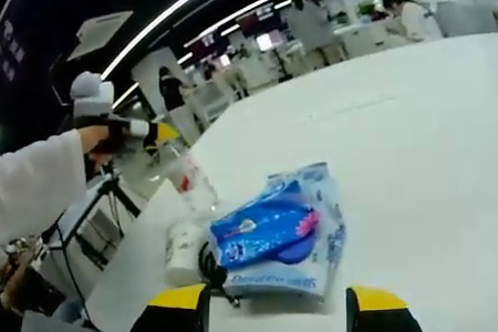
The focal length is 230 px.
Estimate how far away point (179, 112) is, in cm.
351.8
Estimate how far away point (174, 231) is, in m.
0.32
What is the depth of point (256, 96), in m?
1.13
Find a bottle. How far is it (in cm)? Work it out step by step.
Pixel: (184, 172)
Opposite edges: (174, 185), (201, 169)
Size in pixels = √((201 − 174)² + (185 − 169)²) = 31 px
Physical size ≈ 5.6 cm
Depth = focal length × physical size ÷ size in pixels = 230 × 5.6 ÷ 31 = 41.5 cm
